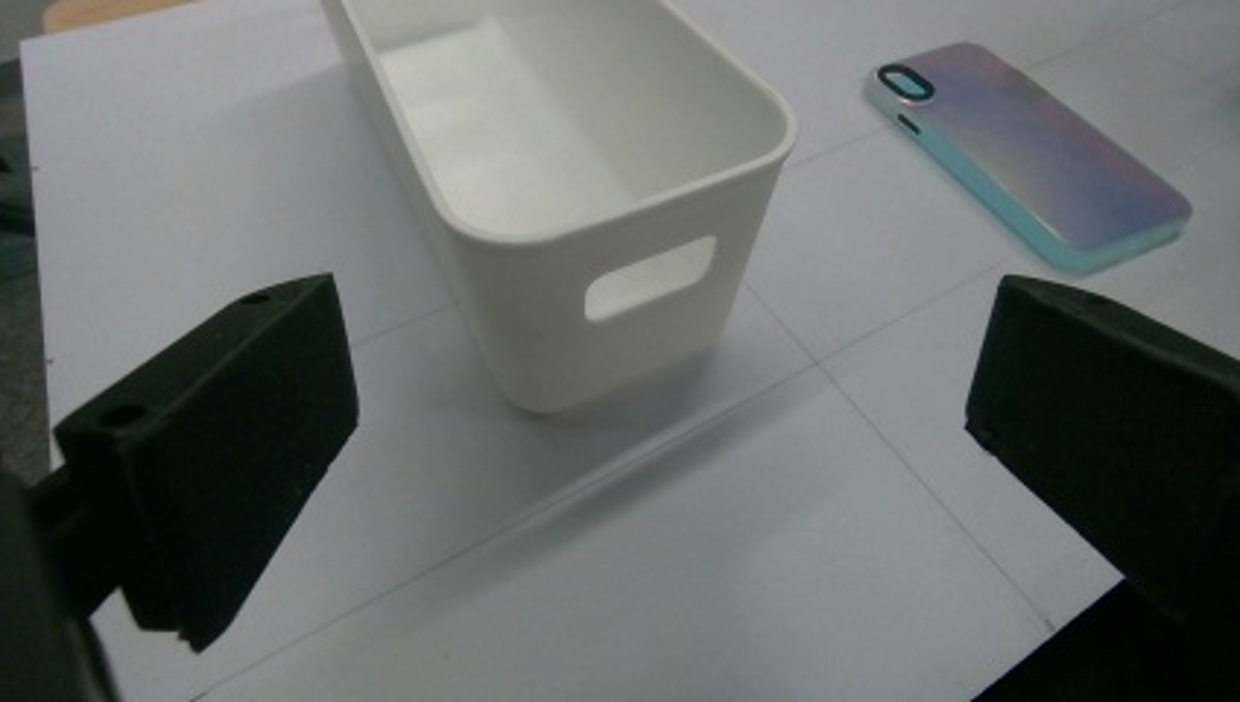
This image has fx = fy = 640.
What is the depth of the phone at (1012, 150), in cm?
30.1
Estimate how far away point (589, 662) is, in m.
0.179
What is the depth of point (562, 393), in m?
0.207
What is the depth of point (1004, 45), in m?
0.360
